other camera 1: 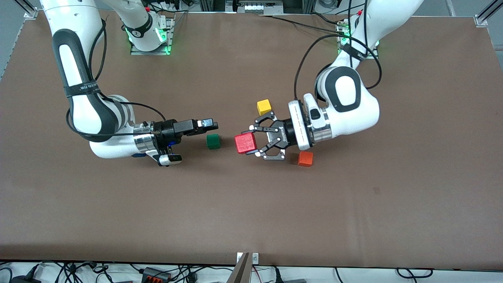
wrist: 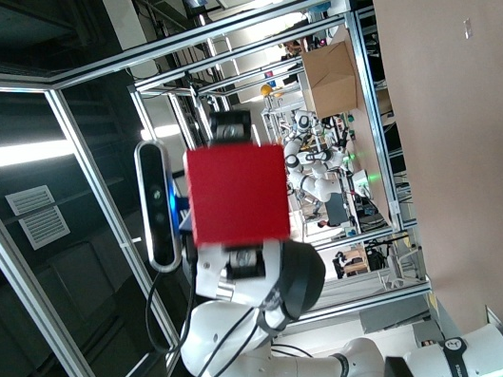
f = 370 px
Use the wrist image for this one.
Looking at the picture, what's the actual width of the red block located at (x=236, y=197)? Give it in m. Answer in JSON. {"answer_m": 0.053}
